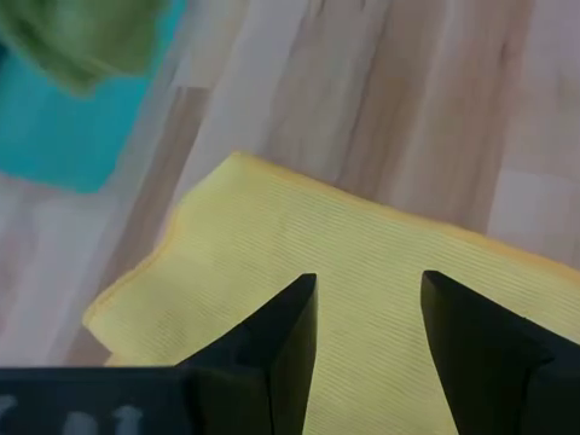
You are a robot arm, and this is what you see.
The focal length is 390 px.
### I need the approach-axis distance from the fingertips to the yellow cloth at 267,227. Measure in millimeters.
About 96 mm

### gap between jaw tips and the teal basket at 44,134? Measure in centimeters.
About 28.7 cm

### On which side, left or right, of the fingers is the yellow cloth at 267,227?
Left

